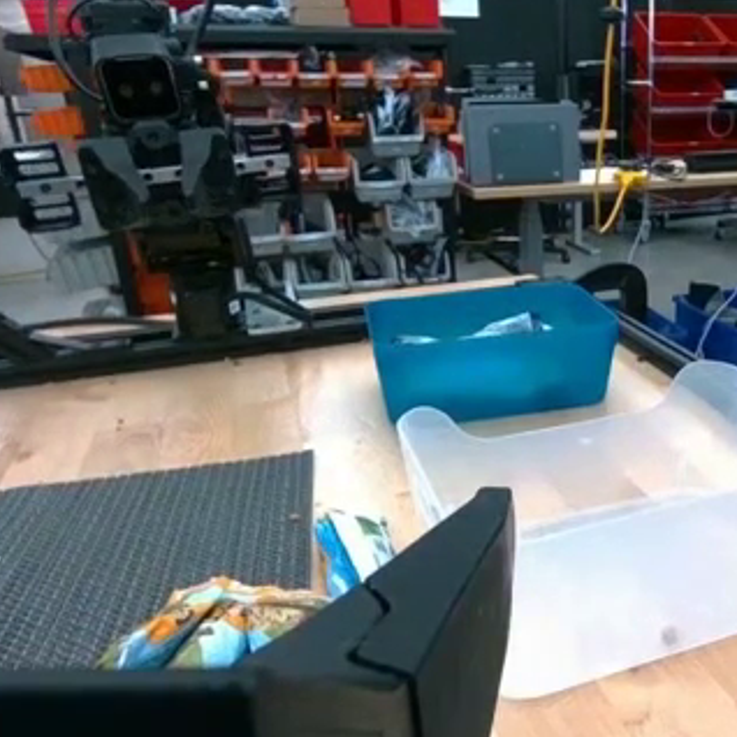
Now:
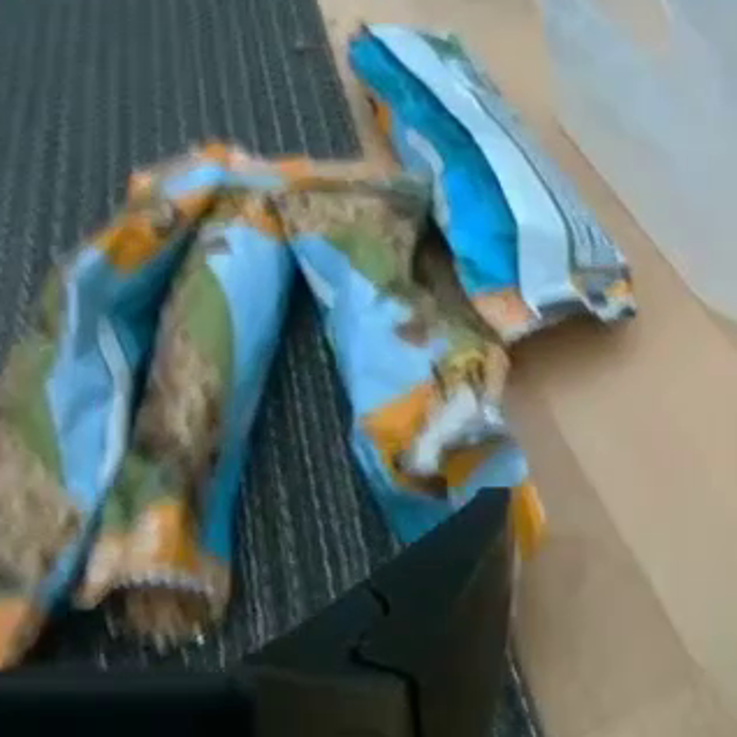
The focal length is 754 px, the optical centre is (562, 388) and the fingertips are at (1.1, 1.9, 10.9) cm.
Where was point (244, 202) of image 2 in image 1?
[229, 608]
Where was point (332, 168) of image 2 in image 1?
[284, 592]
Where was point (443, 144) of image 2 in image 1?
[348, 583]
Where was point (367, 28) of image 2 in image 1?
[328, 514]
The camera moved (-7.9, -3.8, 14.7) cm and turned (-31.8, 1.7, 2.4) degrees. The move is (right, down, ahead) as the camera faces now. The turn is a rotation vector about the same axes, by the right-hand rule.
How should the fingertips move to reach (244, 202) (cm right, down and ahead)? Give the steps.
In image 1: (229, 608)
Lens distortion: small
Without the rotation = (229, 608) rotated by (31.8, -1.7, -2.4) degrees = (205, 193)
Parallax in x = 205 - 244 = -39 px
Pixels from centre = 205 - 562 = -357 px
Depth = (focal length * move right - pixels from centre * move ahead) / parallax = (754 * (-7.9) - (-357) * 14.7) / (-39) = (-5956.6 - (-5247.9)) / (-39) = -708.7 / (-39) = 18.2 cm
Right of the camera = (x - centre x) * depth / focal length = (244 - 562) * 18.2 / 754 = -7.7 cm
Down from the camera = (y - centre y) * depth / focal length = (202 - 388) * 18.2 / 754 = -4.5 cm
From the fingertips = (right, down, depth) - fingertips = (-7.7, -4.5, 18.2) - (1.1, 1.9, 10.9) = (-8.8, -6.4, 7.3) cm
Between the fingers? no
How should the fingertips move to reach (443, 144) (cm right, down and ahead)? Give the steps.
In image 1: (348, 583)
Lens distortion: small
Without the rotation = (348, 583) rotated by (31.8, -1.7, -2.4) degrees = (320, 163)
Parallax in x = 320 - 443 = -123 px
Pixels from centre = 320 - 562 = -242 px
Depth = (focal length * move right - pixels from centre * move ahead) / parallax = (754 * (-7.9) - (-242) * 14.7) / (-123) = (-5956.6 - (-3557.4)) / (-123) = -2399.2 / (-123) = 19.5 cm
Right of the camera = (x - centre x) * depth / focal length = (443 - 562) * 19.5 / 754 = -3.1 cm
Down from the camera = (y - centre y) * depth / focal length = (144 - 388) * 19.5 / 754 = -6.3 cm
From the fingertips = (right, down, depth) - fingertips = (-3.1, -6.3, 19.5) - (1.1, 1.9, 10.9) = (-4.2, -8.2, 8.6) cm
Between the fingers? no
